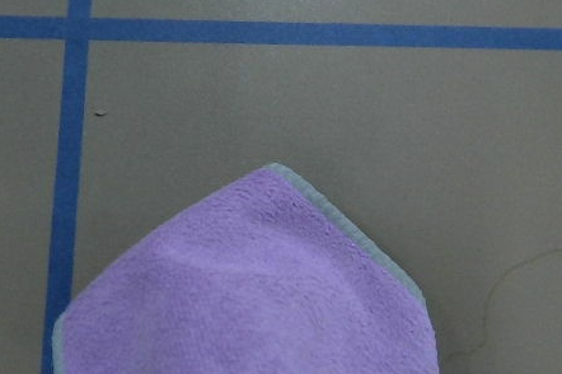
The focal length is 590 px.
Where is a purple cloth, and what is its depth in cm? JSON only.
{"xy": [247, 347], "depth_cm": 17.6}
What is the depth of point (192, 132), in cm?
24.9
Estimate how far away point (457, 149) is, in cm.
25.2
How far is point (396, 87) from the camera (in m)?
0.26
